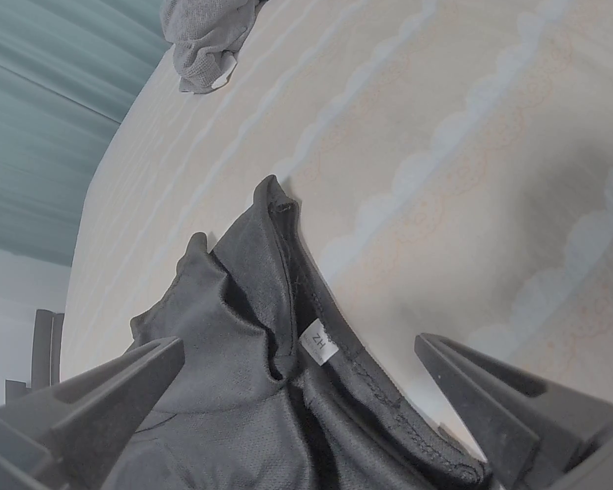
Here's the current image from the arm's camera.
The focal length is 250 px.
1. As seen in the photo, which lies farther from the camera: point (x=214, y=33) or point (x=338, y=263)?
point (x=214, y=33)
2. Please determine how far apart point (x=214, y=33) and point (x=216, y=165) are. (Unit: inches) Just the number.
8.5
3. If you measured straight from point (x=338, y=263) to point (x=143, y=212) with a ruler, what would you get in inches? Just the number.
13.0
